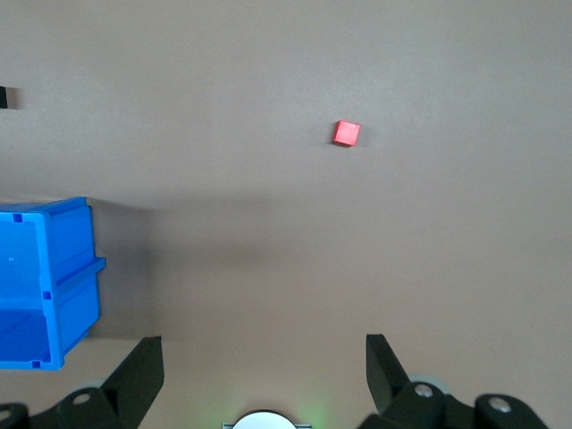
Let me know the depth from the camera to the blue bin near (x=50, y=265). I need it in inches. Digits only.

19.4

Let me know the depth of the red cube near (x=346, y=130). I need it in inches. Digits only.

22.2

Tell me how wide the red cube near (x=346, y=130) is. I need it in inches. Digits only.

1.4

